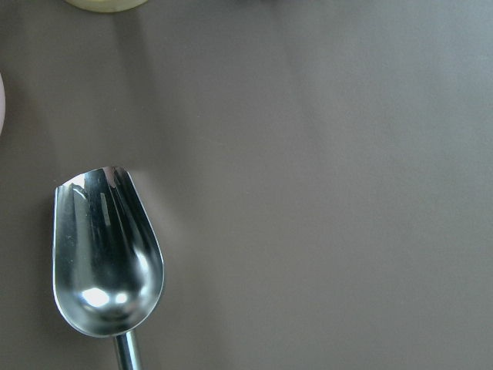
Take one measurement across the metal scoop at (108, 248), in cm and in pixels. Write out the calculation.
Physical size ≈ 14.8 cm
Edges: (108, 167), (108, 336)
Size in the image = 336 - 167 = 169 px
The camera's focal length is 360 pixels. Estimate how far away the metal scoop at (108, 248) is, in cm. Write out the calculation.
Distance = focal length * physical size / size in the image = 360 * 14.8 / 169 = 31.5 cm
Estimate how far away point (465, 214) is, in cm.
33.1
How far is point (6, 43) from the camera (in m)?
0.34
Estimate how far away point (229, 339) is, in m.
0.34
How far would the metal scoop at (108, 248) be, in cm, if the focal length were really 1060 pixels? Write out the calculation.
Distance = focal length * physical size / size in the image = 1060 * 14.8 / 169 = 92.8 cm
